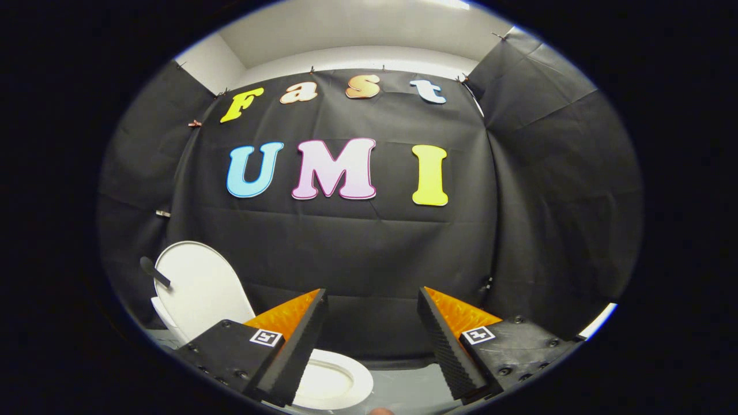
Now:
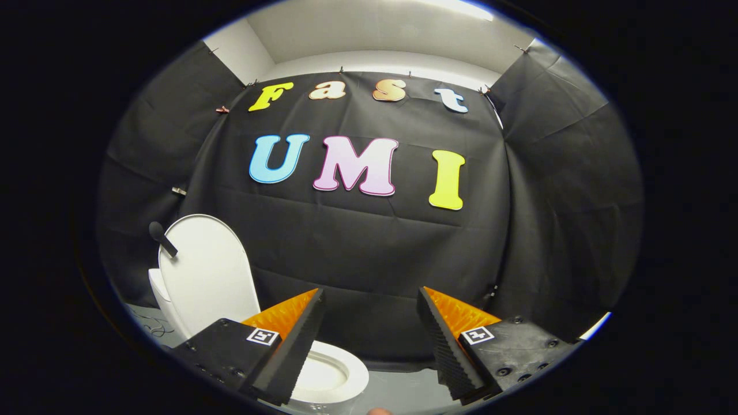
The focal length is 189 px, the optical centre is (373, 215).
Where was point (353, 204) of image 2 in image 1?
[335, 211]
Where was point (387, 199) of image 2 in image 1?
[369, 202]
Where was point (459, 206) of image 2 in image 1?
[444, 202]
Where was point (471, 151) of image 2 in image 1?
[452, 143]
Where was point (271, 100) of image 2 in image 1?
[242, 109]
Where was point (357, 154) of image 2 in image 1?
[334, 158]
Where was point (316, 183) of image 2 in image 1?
[295, 192]
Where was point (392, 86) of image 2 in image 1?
[366, 82]
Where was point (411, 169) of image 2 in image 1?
[391, 167]
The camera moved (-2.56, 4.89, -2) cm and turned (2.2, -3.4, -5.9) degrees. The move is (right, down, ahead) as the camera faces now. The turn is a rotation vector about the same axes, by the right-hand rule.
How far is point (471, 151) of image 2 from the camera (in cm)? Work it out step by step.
Same point in image 1: (452, 143)
Lens distortion: too large to triangulate
Depth by eye ≈ 96.1 cm
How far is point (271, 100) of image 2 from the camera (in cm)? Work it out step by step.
Same point in image 1: (242, 109)
Lens distortion: too large to triangulate
Depth by eye ≈ 93.1 cm
